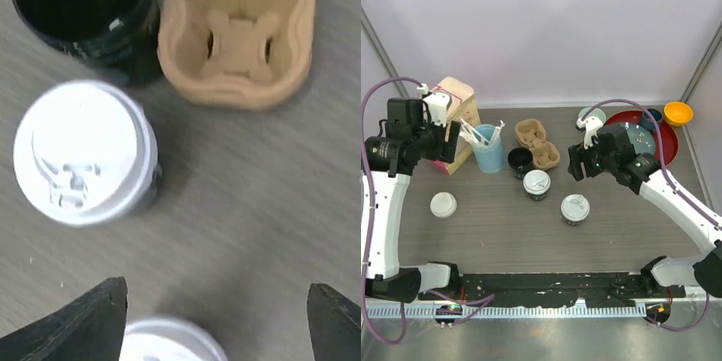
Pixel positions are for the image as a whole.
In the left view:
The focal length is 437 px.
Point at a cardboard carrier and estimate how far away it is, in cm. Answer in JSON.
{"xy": [238, 37], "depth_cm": 33.4}
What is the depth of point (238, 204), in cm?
35.2
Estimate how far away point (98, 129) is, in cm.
26.3
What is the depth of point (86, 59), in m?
0.282
